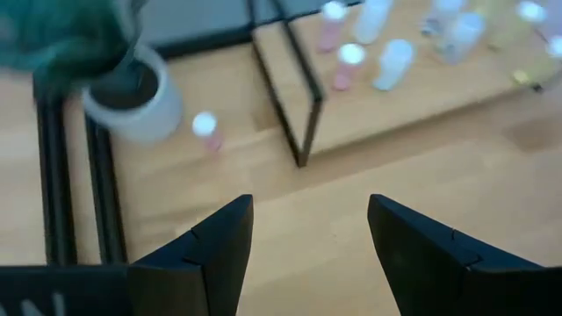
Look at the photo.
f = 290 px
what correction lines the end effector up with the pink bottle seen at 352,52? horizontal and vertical 6.6 cm right and 6.1 cm up to line up with the pink bottle seen at 352,52.
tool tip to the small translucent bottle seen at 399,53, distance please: Close to 28.0 cm.
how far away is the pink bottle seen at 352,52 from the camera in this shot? I'd say 31.7 cm.
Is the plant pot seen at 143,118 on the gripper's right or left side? left
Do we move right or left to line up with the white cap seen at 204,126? The answer is left.
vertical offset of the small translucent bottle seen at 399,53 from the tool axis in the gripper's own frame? In the gripper frame, the vertical correction needed to align with the small translucent bottle seen at 399,53 is 6.0 cm up.
